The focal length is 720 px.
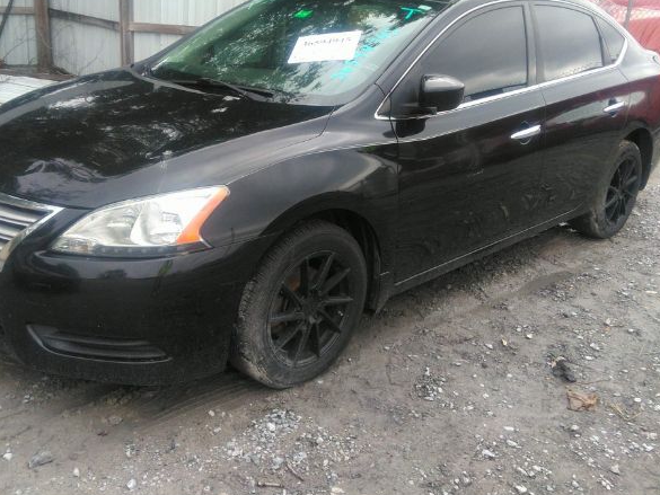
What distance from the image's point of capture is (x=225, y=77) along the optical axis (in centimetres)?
362

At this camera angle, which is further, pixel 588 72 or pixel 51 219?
pixel 588 72

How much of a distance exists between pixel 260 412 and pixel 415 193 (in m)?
1.22

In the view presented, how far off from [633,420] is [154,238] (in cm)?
222

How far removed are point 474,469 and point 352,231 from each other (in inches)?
44.6

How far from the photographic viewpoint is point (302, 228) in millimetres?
2970

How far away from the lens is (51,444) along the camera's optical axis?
2.73 meters

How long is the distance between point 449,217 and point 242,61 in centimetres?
134

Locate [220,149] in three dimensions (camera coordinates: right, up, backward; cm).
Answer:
(-43, 38, -279)

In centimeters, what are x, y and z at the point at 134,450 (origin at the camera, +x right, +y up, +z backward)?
(-75, -77, -275)

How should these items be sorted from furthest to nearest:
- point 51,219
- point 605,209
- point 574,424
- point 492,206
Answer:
1. point 605,209
2. point 492,206
3. point 574,424
4. point 51,219

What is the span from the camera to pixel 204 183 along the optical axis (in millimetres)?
2648

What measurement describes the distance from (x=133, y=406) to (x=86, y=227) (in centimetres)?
88

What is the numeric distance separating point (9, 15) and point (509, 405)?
34.0ft

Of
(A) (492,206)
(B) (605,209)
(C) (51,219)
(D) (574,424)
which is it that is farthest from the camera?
(B) (605,209)

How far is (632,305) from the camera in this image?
14.4 feet

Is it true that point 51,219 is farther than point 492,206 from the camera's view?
No

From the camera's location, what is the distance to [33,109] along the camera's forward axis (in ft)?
10.9

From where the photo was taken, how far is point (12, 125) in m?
3.17

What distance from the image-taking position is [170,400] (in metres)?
3.06

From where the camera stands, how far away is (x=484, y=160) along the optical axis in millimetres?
3700

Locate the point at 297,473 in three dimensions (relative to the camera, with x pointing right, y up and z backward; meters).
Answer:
(-0.12, -0.84, -2.71)

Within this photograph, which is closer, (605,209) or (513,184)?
(513,184)
